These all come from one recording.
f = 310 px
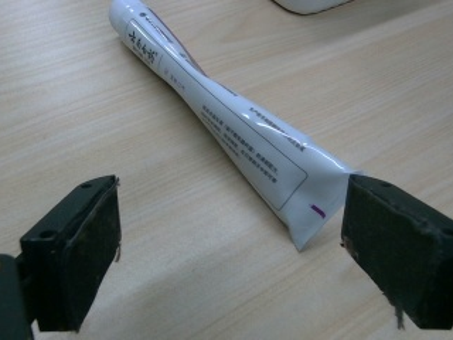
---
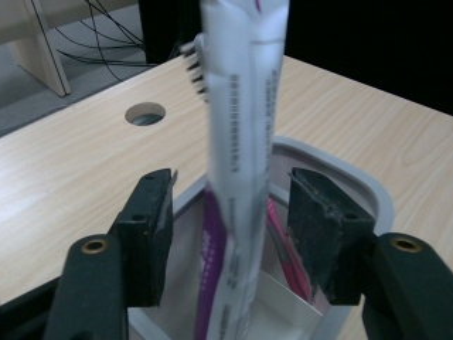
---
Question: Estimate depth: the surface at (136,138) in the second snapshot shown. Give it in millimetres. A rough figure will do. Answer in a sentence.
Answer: The camera is 338 mm from the surface at (136,138) in the second snapshot shown.

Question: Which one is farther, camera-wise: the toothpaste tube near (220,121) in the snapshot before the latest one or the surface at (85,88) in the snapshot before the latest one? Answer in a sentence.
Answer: The surface at (85,88) in the snapshot before the latest one is further away.

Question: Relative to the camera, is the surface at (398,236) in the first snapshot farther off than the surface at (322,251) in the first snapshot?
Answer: no

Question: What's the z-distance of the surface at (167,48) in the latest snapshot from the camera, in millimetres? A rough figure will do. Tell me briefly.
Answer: About 1417 mm.

